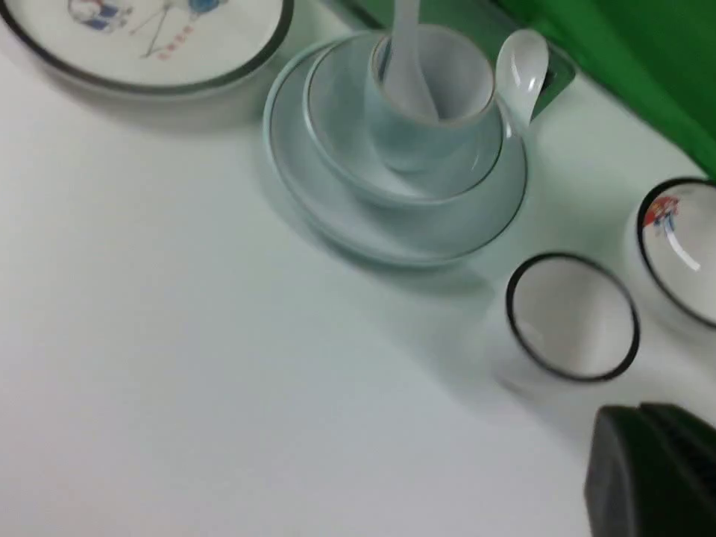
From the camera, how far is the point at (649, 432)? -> Roughly 9.3 cm.
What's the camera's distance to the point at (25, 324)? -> Somewhere near 36.3 cm.
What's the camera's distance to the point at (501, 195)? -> The camera is 43.8 cm from the point at (501, 195).
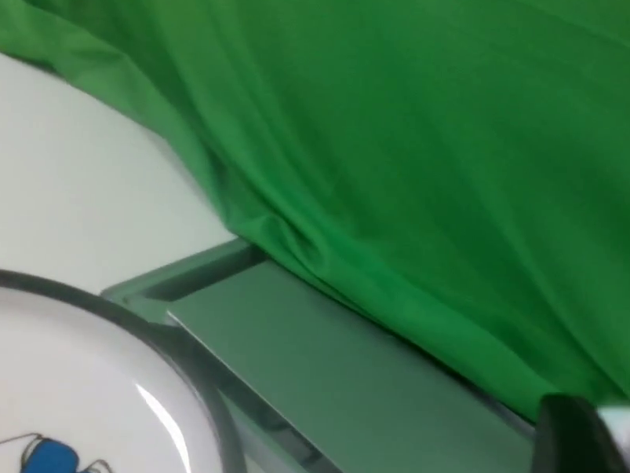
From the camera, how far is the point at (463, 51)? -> Roughly 30.6 cm.
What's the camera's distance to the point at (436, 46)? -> Somewhere near 31.5 cm.
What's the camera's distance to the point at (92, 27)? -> The camera is 47.1 cm from the point at (92, 27).
